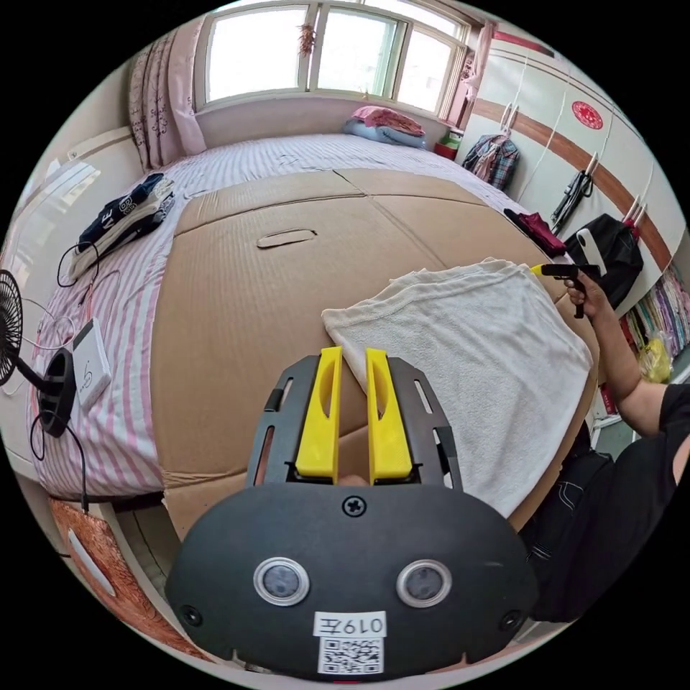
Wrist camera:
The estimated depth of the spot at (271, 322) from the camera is 31.5 cm.
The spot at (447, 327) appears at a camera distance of 33.7 cm.
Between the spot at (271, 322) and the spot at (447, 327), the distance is 30.4 cm.
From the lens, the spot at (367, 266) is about 40.3 cm away.
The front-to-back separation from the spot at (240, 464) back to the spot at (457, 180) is 87.0 cm.
